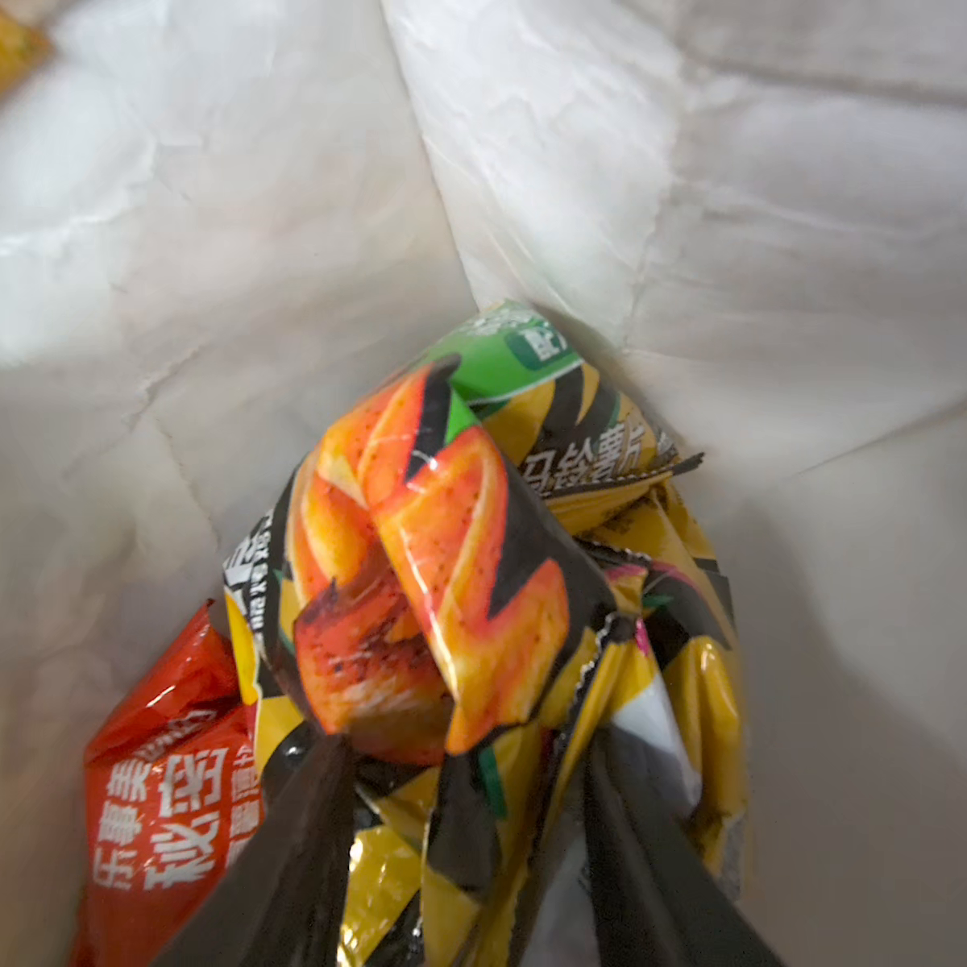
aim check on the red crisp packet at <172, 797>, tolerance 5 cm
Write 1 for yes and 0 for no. 0
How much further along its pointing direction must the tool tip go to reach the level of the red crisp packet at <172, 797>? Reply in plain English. The remaining forward travel before the fingers are even with the red crisp packet at <172, 797> is 24 mm.
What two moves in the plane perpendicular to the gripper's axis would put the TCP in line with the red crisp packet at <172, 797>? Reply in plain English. The in-plane displacement from the gripper axis to the red crisp packet at <172, 797> amounts to 72 mm to the left and 41 mm down.
